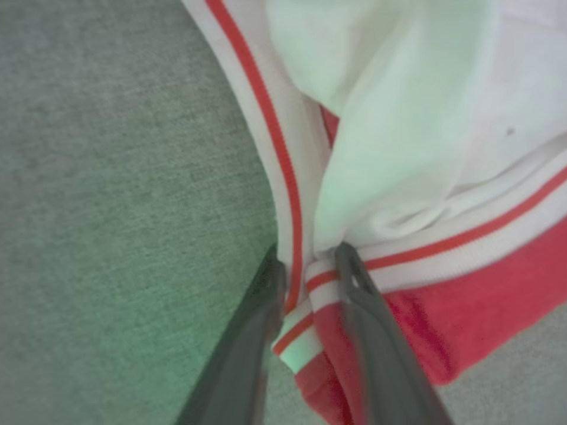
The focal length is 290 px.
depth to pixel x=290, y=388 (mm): 116
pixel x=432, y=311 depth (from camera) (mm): 93
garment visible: YES
